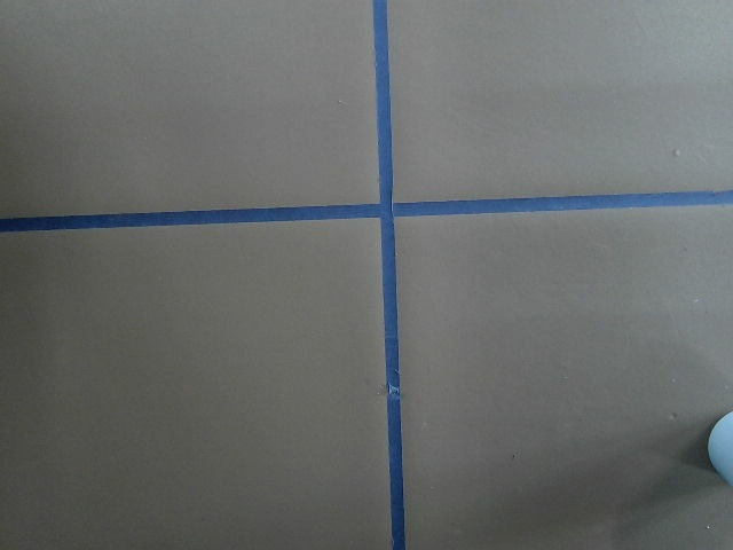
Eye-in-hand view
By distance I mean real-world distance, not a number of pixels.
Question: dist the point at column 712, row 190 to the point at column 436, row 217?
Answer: 20 centimetres

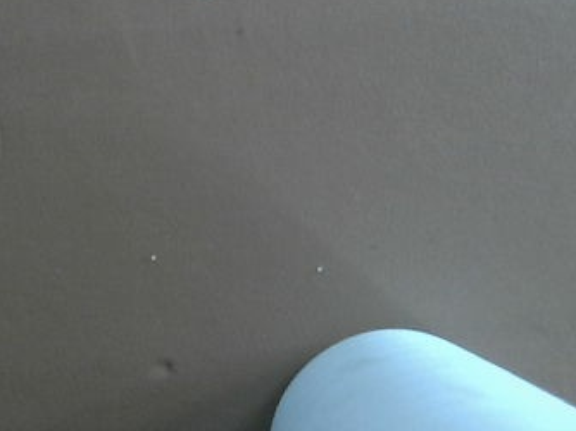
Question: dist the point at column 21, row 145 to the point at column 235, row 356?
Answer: 7 centimetres

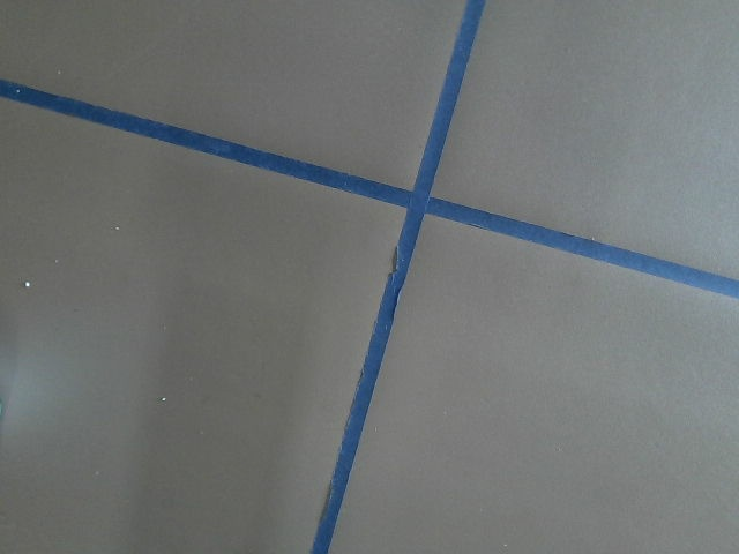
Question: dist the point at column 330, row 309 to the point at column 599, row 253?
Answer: 16 centimetres

